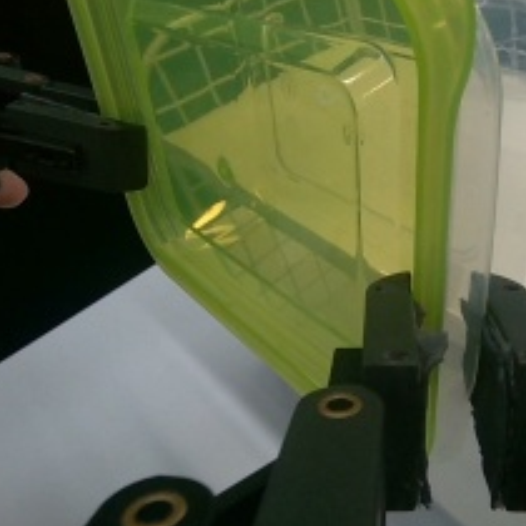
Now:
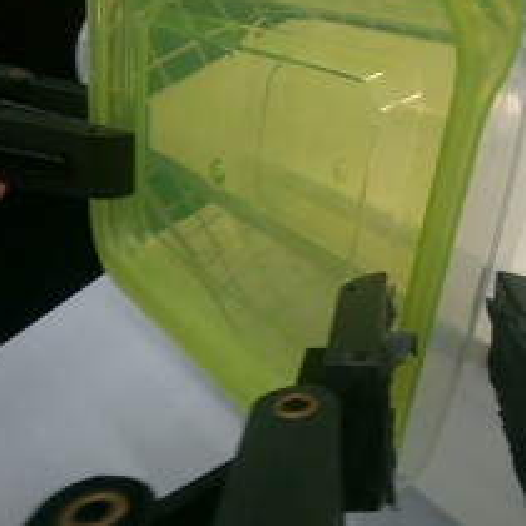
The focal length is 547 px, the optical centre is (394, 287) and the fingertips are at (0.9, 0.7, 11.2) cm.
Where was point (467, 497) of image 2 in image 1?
[474, 502]
